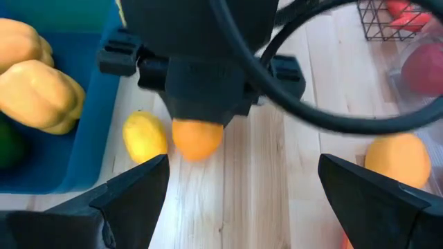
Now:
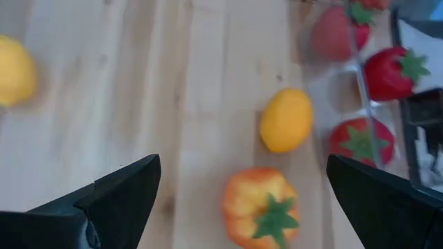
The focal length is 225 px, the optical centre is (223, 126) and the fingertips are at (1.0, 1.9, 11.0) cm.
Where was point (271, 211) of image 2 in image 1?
out of view
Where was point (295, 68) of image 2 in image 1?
[390, 108]
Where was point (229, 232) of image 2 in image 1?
out of view
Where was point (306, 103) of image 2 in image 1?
[420, 145]
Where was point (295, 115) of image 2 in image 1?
[410, 159]
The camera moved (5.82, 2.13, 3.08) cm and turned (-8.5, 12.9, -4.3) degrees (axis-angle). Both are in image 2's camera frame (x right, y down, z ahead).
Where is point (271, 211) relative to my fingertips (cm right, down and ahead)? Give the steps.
Match in image 1: out of view, so can't triangulate
Depth ≈ 19.6 cm
Right of the camera = (x - centre x) · depth / focal length = (271 - 223) · 19.6 / 225 = 4.2 cm
Down from the camera = (y - centre y) · depth / focal length = (211 - 126) · 19.6 / 225 = 7.4 cm
From the fingertips = (right, down, depth) - fingertips = (4.2, 7.4, 19.6) - (1.0, 1.9, 11.0) = (3.2, 5.5, 8.6) cm
Would the fingertips close on that exact spot? no
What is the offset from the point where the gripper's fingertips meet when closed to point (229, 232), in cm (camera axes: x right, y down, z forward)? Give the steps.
Match in image 1: out of view, so can't triangulate
Depth ≈ 20.6 cm
Right of the camera = (x - centre x) · depth / focal length = (229 - 223) · 20.6 / 225 = 0.5 cm
Down from the camera = (y - centre y) · depth / focal length = (232 - 126) · 20.6 / 225 = 9.7 cm
From the fingertips = (right, down, depth) - fingertips = (0.5, 9.7, 20.6) - (1.0, 1.9, 11.0) = (-0.5, 7.8, 9.6) cm
Would the fingertips close on that exact spot? no
